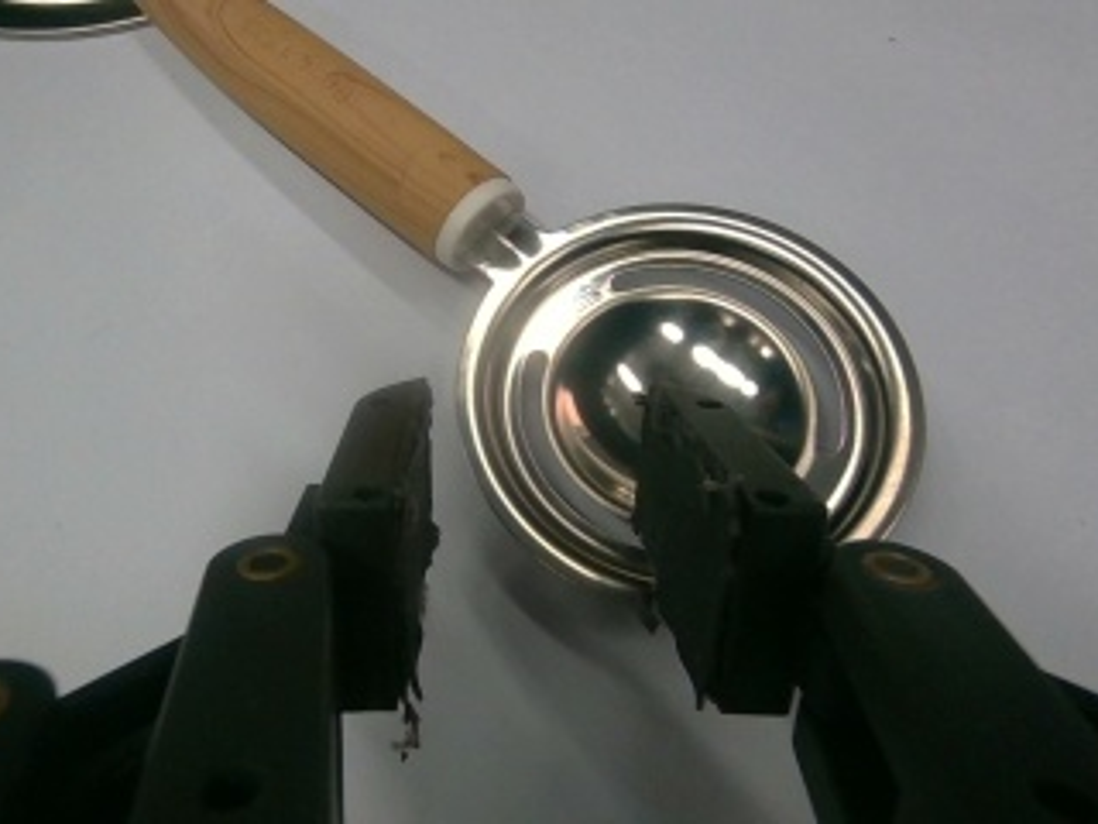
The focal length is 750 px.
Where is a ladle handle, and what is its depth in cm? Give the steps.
Pixel: (358, 132)
Endpoints: (296, 153), (359, 67)
Size in the image = √((359 − 296)² + (153 − 67)²) = 107 px
Physical size ≈ 2.1 cm
Depth = focal length × physical size ÷ size in the image = 750 × 2.1 ÷ 107 = 14.7 cm
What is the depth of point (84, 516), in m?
0.132
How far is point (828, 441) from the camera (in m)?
0.120
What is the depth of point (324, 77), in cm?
14.6
